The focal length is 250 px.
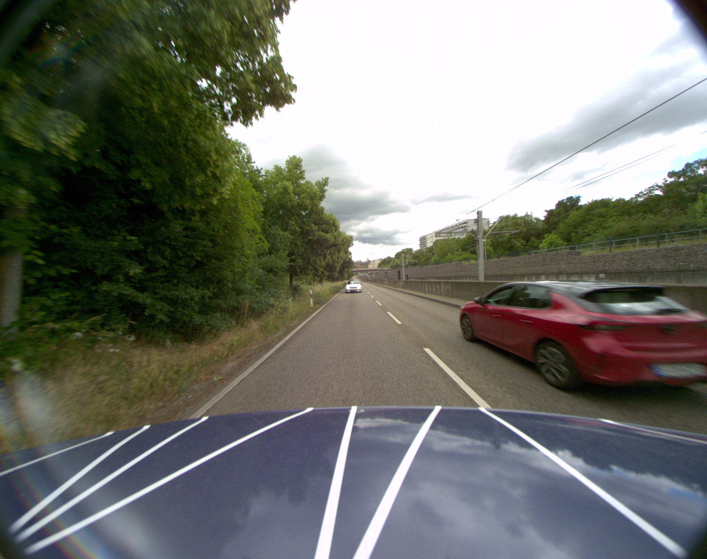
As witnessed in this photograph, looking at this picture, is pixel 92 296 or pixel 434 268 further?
pixel 434 268

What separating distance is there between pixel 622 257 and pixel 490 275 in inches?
527

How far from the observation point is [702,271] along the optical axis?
10.8 m

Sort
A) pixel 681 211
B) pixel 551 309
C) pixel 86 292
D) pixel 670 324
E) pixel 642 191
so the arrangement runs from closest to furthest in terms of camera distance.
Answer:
pixel 670 324, pixel 551 309, pixel 86 292, pixel 681 211, pixel 642 191

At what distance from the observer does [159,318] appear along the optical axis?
196 inches

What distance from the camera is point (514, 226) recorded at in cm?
4778

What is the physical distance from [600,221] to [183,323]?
52.5 meters

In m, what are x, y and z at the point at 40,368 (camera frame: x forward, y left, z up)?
(3.32, 4.21, -1.15)

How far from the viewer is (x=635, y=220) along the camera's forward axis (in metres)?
35.6

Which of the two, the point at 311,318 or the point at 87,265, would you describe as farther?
the point at 311,318

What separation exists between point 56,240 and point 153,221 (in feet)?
7.97

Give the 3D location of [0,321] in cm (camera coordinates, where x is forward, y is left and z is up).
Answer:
(313, 446, -49)

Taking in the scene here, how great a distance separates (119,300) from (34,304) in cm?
95

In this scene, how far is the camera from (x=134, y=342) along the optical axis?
18.0 ft

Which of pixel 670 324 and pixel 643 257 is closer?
pixel 670 324

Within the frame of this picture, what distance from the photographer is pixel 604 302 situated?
279 centimetres

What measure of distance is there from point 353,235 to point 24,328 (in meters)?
14.7

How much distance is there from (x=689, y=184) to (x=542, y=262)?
28984 mm

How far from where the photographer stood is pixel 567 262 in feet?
58.5

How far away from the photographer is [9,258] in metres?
2.90

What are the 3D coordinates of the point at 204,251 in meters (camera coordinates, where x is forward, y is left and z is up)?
(5.31, 3.22, 0.65)

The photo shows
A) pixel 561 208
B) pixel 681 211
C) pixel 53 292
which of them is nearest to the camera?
pixel 53 292

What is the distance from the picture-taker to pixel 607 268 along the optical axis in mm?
15002
